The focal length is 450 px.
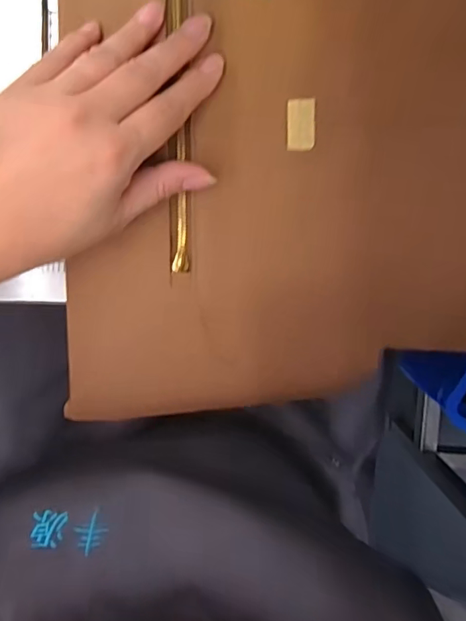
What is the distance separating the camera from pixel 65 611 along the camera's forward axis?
223 mm

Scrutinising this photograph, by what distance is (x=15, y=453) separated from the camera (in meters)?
0.40

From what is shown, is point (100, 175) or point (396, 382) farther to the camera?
point (396, 382)

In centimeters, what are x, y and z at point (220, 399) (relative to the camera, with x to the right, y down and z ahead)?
(-1.0, 5.5, 31.3)

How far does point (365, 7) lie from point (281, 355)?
20.3 cm

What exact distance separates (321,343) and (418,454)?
2.746 feet

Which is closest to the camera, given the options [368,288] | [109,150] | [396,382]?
[109,150]

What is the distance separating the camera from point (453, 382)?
0.79 metres

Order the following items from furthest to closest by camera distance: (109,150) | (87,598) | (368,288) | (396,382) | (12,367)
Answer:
(396,382) > (12,367) > (368,288) > (87,598) > (109,150)

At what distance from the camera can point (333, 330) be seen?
27.9 cm

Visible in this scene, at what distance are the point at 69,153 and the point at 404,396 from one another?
99.4 cm

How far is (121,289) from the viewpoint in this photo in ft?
0.85

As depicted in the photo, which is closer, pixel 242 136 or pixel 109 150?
pixel 109 150

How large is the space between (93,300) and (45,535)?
0.389 feet

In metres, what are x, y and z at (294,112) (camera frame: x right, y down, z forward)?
(0.034, -0.110, 0.243)

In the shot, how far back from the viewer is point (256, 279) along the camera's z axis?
26.4cm

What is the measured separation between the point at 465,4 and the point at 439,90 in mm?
48

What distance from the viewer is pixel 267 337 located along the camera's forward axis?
11.12 inches

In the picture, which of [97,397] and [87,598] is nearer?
[87,598]

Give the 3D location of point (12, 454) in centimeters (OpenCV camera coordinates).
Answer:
(-19.0, 12.2, 39.6)

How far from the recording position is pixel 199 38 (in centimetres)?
21.9

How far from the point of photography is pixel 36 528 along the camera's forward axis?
24.1cm

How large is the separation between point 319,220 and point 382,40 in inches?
4.07
